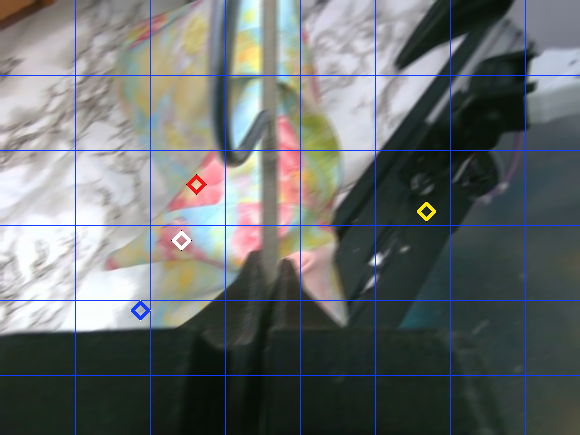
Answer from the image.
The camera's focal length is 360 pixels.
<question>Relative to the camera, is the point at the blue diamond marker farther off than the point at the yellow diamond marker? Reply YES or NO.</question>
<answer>NO</answer>
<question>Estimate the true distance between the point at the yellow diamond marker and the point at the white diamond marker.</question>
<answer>Around 38.3 cm, point to point.</answer>
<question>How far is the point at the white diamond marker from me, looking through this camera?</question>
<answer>I'd say 18.8 cm.</answer>
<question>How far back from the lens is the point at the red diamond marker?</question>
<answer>It's about 18.6 cm away.</answer>
